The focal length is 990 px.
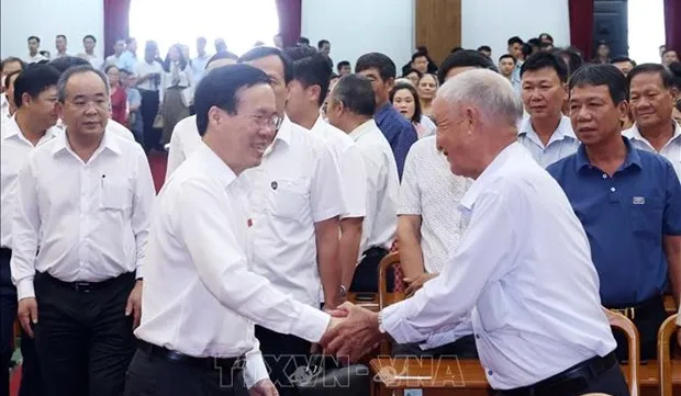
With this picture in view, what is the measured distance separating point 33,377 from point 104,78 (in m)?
1.32

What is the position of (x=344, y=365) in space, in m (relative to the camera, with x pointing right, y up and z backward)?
(0.01, -0.56, -3.29)

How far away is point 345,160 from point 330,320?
4.38ft

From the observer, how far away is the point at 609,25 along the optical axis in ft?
49.0

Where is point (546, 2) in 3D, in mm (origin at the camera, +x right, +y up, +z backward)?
(3076, 2920, -14797)

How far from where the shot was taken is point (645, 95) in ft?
14.6

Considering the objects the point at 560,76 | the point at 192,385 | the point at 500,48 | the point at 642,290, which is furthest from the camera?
the point at 500,48

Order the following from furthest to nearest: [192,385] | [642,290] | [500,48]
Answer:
[500,48] > [642,290] > [192,385]

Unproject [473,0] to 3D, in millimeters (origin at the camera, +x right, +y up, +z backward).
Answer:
(1977, 2928, -14672)

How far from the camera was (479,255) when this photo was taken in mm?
2404

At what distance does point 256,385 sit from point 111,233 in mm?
1229

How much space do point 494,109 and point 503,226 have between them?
336mm

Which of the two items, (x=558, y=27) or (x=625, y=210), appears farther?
(x=558, y=27)

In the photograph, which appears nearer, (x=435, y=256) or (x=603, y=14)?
(x=435, y=256)

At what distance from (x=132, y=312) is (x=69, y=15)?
12195mm

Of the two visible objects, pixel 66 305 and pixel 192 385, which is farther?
pixel 66 305

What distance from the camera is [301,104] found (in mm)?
4105

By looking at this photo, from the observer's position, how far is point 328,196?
349 centimetres

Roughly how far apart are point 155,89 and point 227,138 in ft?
37.1

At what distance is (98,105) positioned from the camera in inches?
146

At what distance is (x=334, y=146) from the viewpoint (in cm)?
375

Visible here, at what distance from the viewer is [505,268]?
7.93 feet

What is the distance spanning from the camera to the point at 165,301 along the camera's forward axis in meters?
2.45
